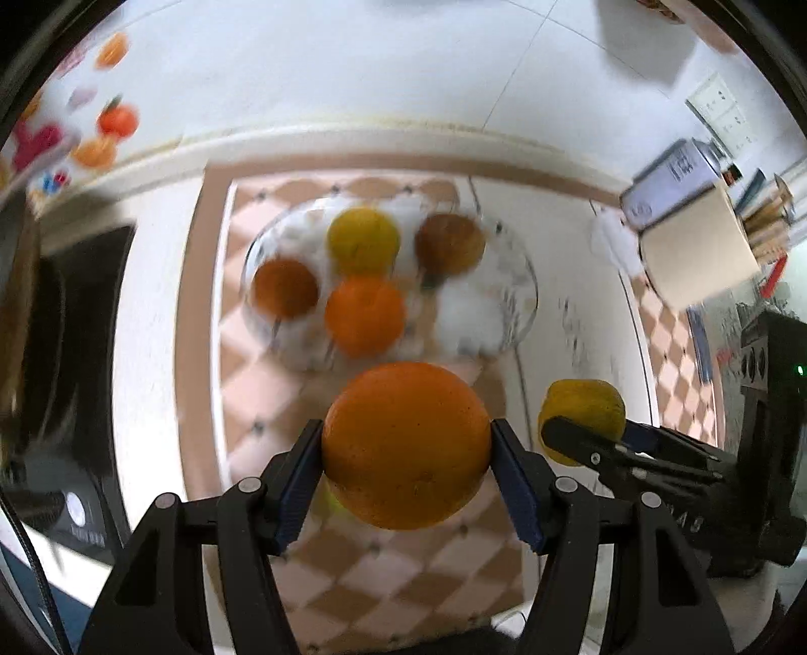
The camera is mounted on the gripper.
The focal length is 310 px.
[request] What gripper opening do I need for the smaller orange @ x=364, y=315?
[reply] 0.064 meters, roughly.
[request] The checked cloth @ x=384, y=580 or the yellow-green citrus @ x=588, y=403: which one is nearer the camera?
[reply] Closer: the yellow-green citrus
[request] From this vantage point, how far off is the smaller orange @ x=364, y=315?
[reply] The smaller orange @ x=364, y=315 sits about 0.231 meters away.
